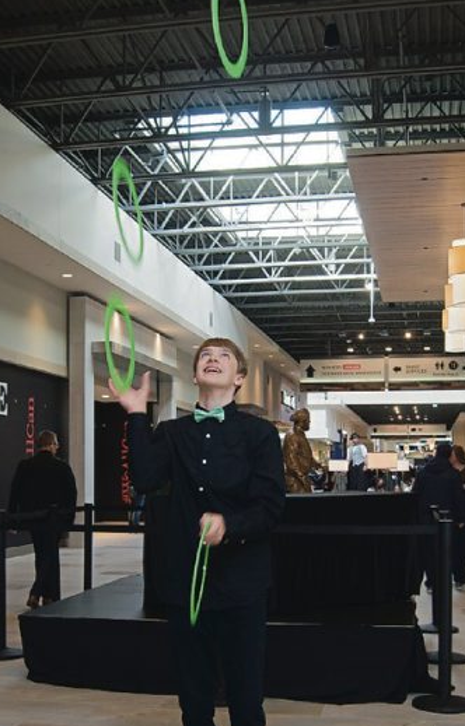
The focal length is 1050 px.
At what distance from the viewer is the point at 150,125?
17.1 meters

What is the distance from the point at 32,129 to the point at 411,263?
254 inches

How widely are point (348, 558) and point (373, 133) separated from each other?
503 inches

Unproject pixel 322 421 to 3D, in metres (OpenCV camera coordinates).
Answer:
(3.83, 2.49, 44.65)

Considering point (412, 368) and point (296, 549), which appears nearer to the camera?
point (296, 549)

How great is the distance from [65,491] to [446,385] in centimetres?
3562

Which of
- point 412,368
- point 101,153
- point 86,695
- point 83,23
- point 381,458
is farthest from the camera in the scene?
point 412,368

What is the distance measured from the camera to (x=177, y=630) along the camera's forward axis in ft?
11.2

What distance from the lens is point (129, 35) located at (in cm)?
1363

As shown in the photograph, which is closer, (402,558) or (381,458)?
(402,558)

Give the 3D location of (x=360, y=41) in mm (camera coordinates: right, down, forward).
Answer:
(1640, -4123, 13435)

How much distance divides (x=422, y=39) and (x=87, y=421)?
853 centimetres

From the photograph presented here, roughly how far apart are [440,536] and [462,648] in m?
2.16

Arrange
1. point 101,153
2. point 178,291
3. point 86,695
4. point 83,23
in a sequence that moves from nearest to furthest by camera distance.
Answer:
point 86,695
point 83,23
point 101,153
point 178,291

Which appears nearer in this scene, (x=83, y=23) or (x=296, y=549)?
(x=296, y=549)

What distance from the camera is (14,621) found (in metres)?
8.43

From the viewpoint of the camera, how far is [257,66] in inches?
547

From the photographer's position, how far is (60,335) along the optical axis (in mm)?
18029

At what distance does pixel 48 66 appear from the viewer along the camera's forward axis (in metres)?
14.4

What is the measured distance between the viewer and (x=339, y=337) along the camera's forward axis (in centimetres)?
4125

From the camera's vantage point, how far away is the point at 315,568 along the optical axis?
623cm

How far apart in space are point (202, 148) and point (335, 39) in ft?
16.9

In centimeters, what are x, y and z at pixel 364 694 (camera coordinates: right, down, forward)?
(70, 177, 563)
